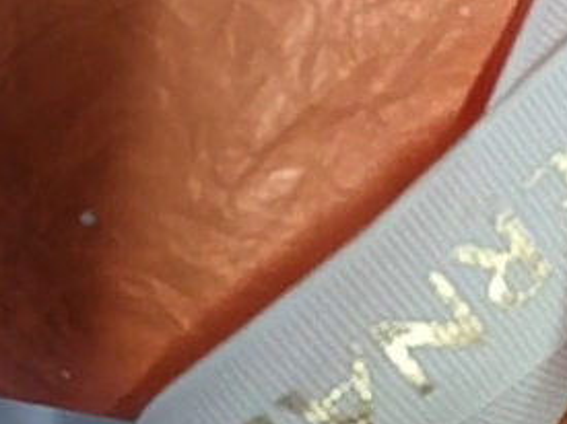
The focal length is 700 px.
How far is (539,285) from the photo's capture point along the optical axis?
6.5 centimetres

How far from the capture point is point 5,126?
0.195 ft

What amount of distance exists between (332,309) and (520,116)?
2.5 cm

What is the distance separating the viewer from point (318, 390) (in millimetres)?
66

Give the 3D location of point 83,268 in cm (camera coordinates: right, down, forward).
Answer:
(-1.9, 0.6, 6.5)

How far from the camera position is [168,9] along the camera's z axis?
57mm

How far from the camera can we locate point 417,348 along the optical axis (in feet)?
0.21

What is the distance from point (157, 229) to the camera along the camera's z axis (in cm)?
6.4

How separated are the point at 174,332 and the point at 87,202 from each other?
0.02 metres

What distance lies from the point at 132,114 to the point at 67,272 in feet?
0.06

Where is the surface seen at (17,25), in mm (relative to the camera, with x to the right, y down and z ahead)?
(-23, -16, 57)

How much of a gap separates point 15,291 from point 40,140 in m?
0.02

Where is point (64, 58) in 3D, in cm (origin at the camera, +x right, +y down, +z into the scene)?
(-1.9, -1.3, 5.8)

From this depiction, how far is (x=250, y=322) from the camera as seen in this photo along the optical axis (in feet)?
0.22

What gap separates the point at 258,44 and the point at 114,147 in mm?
16

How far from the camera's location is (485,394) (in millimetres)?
68

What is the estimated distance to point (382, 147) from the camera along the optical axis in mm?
63
